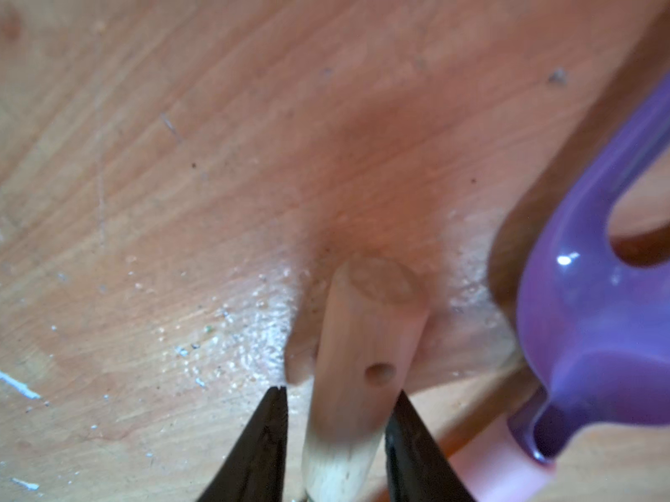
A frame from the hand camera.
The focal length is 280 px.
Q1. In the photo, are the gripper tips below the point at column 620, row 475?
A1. no

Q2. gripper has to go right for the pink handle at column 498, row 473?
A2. yes

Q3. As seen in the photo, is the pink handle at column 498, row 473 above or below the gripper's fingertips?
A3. below

